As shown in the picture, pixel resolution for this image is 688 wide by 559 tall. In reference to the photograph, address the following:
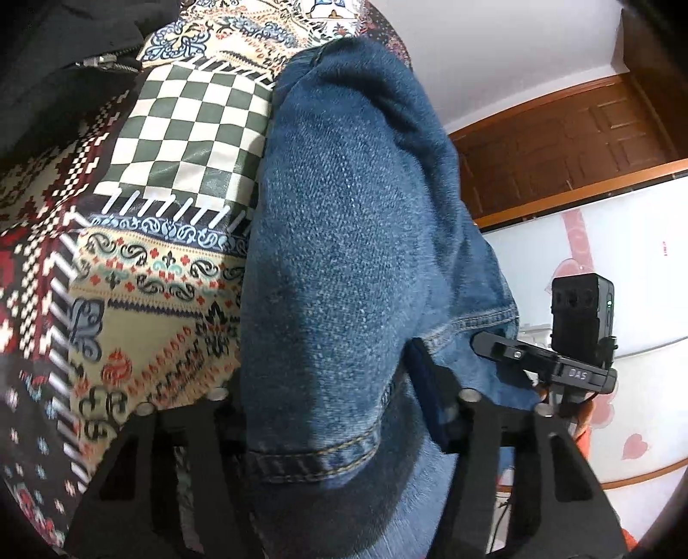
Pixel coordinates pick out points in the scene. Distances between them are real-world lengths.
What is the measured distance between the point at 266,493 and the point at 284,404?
37mm

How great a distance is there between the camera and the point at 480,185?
1628 millimetres

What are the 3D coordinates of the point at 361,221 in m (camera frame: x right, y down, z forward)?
(0.006, -0.019, 0.086)

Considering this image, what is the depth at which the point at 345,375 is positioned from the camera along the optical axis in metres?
0.074

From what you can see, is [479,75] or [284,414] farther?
[479,75]

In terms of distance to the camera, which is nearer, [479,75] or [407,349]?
[407,349]

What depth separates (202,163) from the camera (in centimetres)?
12.3

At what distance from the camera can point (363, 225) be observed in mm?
86

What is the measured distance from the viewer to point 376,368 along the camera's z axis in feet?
0.259

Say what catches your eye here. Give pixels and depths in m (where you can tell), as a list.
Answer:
- wooden door (581,142)
- black zipped garment (65,56)
- patchwork bedspread (172,129): 0.112 m

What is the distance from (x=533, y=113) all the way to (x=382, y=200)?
209.1cm

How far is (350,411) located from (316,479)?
1.02 inches

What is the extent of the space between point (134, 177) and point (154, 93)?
6.6 centimetres

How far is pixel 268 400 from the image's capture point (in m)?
0.072

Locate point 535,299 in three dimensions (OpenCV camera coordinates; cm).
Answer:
(80.7, 9.3, 90.2)

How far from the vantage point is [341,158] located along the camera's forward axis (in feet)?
0.290

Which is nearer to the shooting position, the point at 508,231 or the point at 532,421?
the point at 532,421

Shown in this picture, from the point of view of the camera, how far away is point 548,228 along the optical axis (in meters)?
0.878
